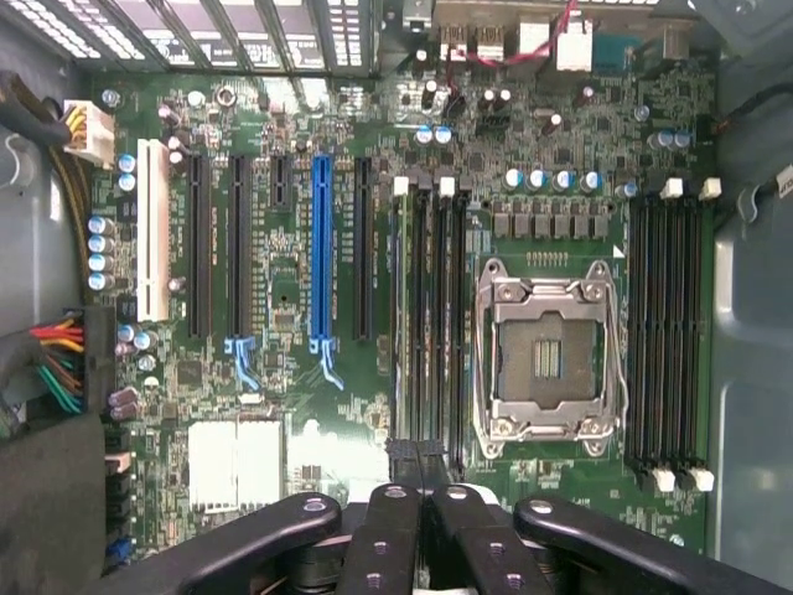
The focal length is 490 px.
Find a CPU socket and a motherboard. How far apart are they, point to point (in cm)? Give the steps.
CPU socket: pixel (549, 381), depth: about 25.2 cm
Motherboard: pixel (459, 257), depth: about 24.8 cm
Gap in the image plane: about 7.9 cm
Depth gap = 25.2 - 24.8 = 0.4 cm
Total distance = sqrt(gap in the image plane^2 + depth gap^2) = sqrt(7.9^2 + 0.4^2) = 7.9 cm
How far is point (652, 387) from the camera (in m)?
0.254
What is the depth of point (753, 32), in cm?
19.6
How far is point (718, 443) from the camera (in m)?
0.254
